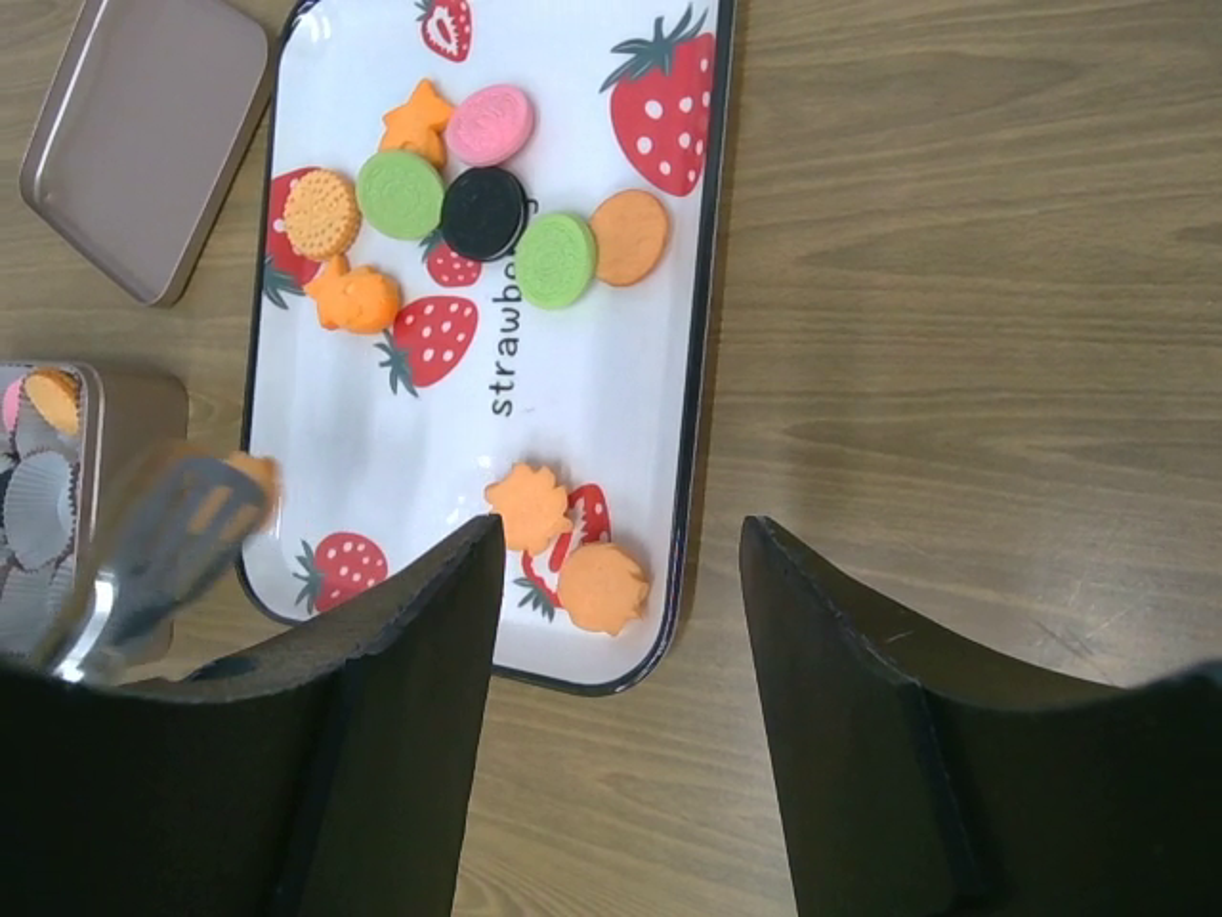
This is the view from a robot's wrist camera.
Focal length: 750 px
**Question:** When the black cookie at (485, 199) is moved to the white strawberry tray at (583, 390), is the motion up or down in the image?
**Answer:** Down.

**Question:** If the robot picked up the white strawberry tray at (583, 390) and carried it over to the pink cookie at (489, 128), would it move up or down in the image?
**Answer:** Up.

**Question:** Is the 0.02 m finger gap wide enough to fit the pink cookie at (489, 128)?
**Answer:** No.

